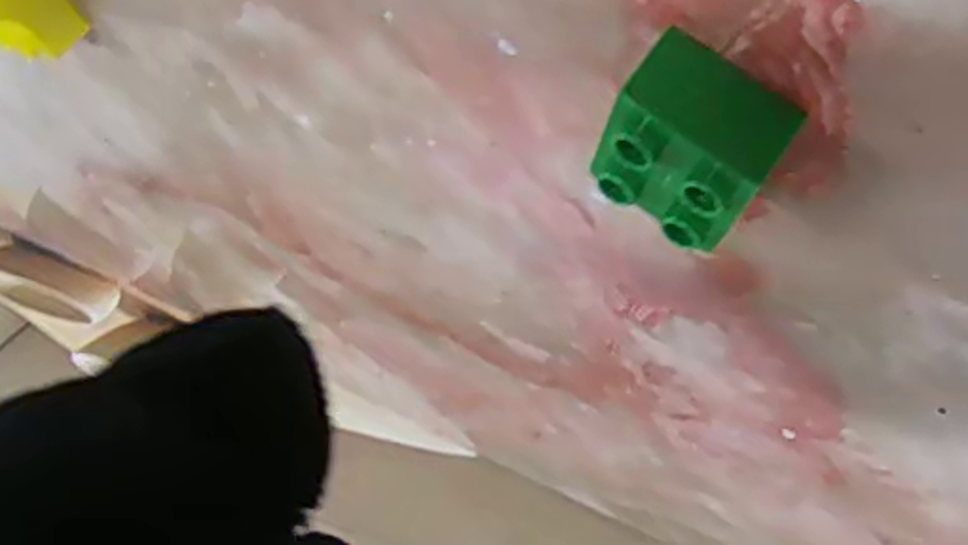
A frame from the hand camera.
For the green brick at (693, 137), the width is 31 mm.
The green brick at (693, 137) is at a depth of 190 mm.
